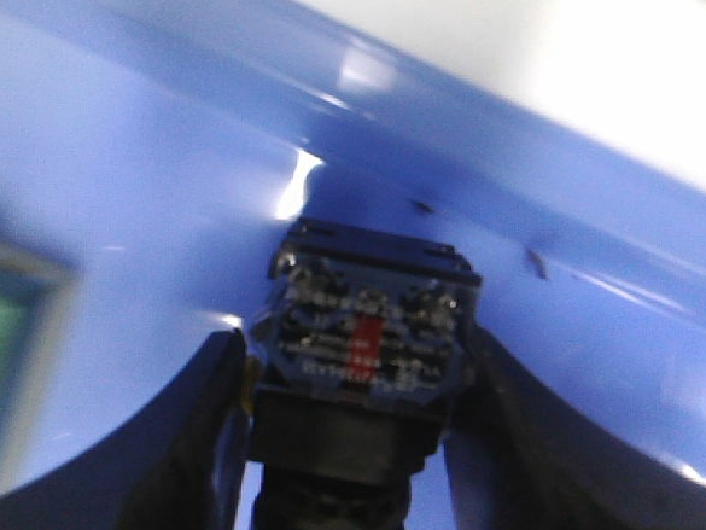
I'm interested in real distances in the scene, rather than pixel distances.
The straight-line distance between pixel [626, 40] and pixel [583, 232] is 4.4cm.
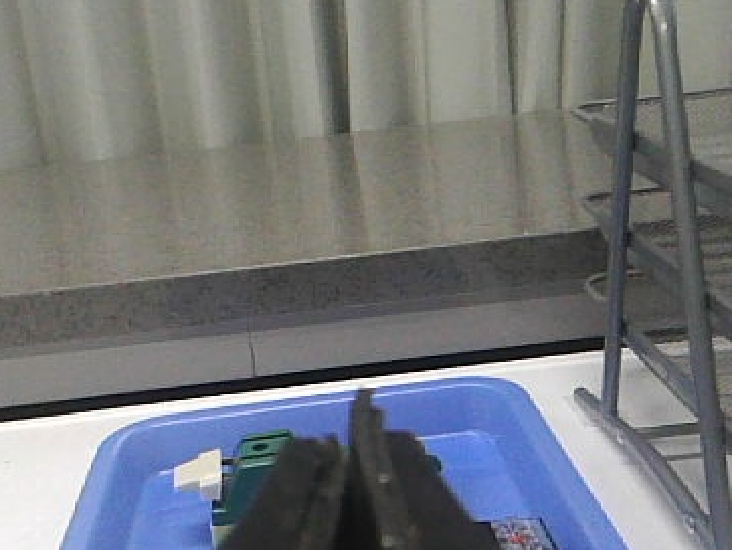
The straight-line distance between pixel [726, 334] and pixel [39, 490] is 42.3cm.
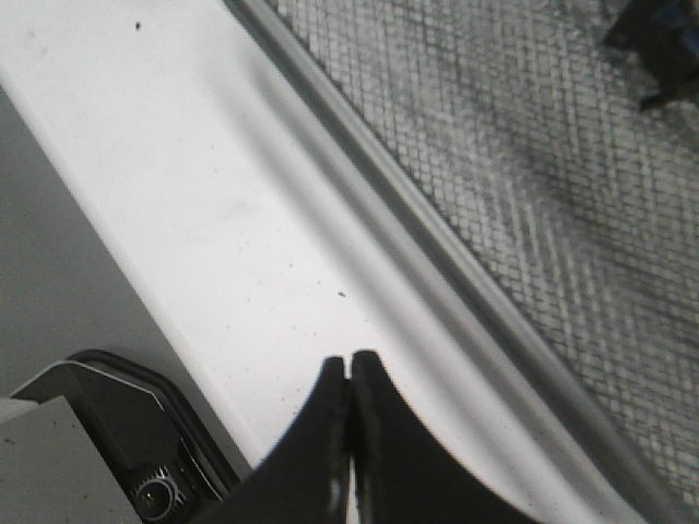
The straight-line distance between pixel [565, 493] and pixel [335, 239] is 12.0cm.
